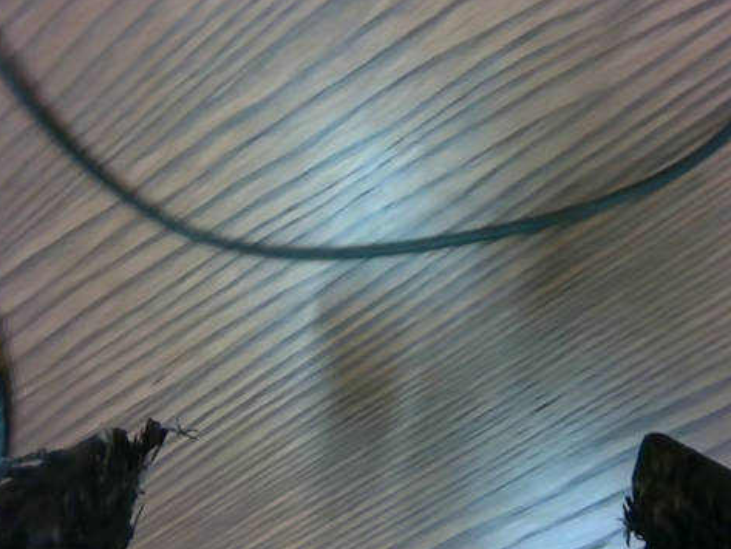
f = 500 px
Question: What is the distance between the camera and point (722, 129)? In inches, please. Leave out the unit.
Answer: 5.5

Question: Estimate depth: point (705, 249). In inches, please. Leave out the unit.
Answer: 5.7

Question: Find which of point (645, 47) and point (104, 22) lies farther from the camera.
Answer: point (104, 22)

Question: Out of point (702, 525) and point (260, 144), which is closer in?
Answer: point (702, 525)

